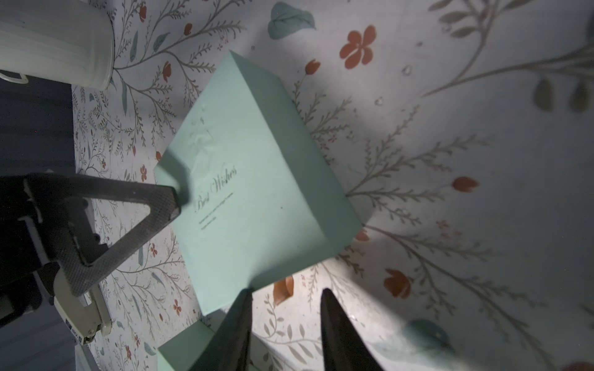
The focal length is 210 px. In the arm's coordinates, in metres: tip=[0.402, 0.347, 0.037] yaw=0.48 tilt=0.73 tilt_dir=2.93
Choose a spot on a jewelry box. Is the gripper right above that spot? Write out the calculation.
Jewelry box: at (256, 192)
Going straight down, the gripper lands at: (314, 279)
Gap right in the image: about -0.006 m
Gap up in the image: about 0.047 m
Image right, in the arm's axes = (cos(yaw), sin(yaw)) = (cos(0.48), sin(0.48)) = (0.887, 0.462)
Image up, in the arm's axes = (-sin(yaw), cos(yaw)) = (-0.462, 0.887)
Move = gap right * image right + gap up * image up = -0.006 * (0.887, 0.462) + 0.047 * (-0.462, 0.887) = (-0.027, 0.039) m
New position = tip + move = (0.402, 0.347) + (-0.027, 0.039) = (0.375, 0.386) m
Length of the move = sqrt((-0.027)^2 + 0.039^2) = 0.047 m
Lined up (within 0.02 m)? 0.047 >= 0.02, so no
